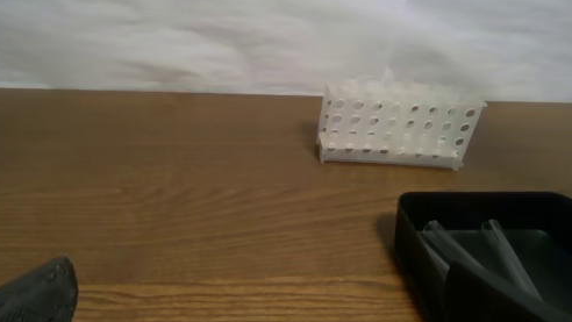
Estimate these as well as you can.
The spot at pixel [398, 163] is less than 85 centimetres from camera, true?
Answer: Yes.
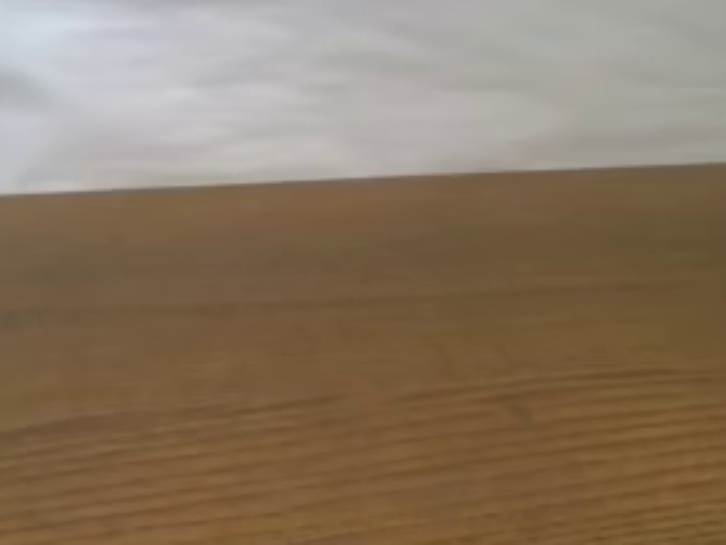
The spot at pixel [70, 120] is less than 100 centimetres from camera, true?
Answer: Yes.
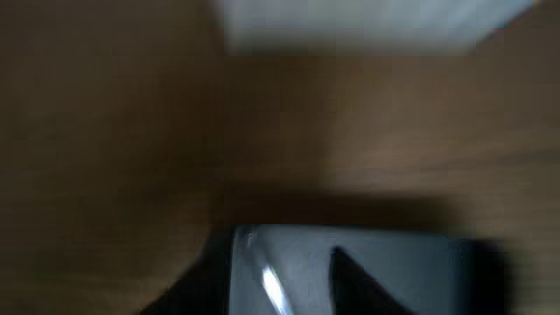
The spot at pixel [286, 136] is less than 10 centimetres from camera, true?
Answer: No.
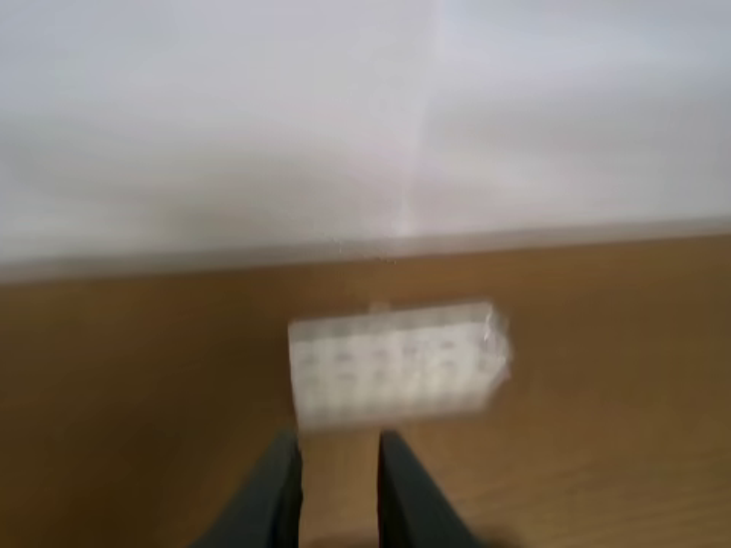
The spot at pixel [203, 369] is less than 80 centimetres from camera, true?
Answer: Yes.
